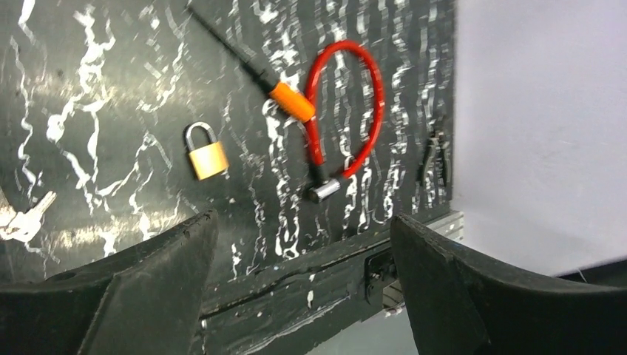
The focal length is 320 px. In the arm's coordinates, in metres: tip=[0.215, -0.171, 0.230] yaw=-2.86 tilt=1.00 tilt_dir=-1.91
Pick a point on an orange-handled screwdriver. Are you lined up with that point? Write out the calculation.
Orange-handled screwdriver: at (288, 97)
Where the gripper would land, going straight down: (152, 177)
Gap right in the picture ~ 0.156 m
Gap up in the picture ~ 0.088 m
Picture right, in the arm's axes = (cos(yaw), sin(yaw)) = (cos(-2.86), sin(-2.86)) = (-0.961, -0.278)
Picture up, in the arm's axes = (-sin(yaw), cos(yaw)) = (0.278, -0.961)
Move = gap right * picture right + gap up * picture up = 0.156 * (-0.961, -0.278) + 0.088 * (0.278, -0.961) = (-0.125, -0.128) m
New position = tip + move = (0.215, -0.171) + (-0.125, -0.128) = (0.090, -0.299) m
Distance to move = sqrt((-0.125)**2 + (-0.128)**2) = 0.179 m
Lined up (within 0.02 m)? 0.179 >= 0.02, so no
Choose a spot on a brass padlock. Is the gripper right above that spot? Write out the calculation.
Brass padlock: at (208, 157)
Where the gripper would land, going straight down: (152, 177)
Gap right in the picture ~ 0.053 m
Gap up in the picture ~ 0.019 m
Picture right, in the arm's axes = (cos(yaw), sin(yaw)) = (cos(-2.86), sin(-2.86)) = (-0.961, -0.278)
Picture up, in the arm's axes = (-sin(yaw), cos(yaw)) = (0.278, -0.961)
Move = gap right * picture right + gap up * picture up = 0.053 * (-0.961, -0.278) + 0.019 * (0.278, -0.961) = (-0.046, -0.033) m
New position = tip + move = (0.215, -0.171) + (-0.046, -0.033) = (0.169, -0.204) m
Distance to move = sqrt((-0.046)**2 + (-0.033)**2) = 0.057 m
Lined up (within 0.02 m)? 0.057 >= 0.02, so no
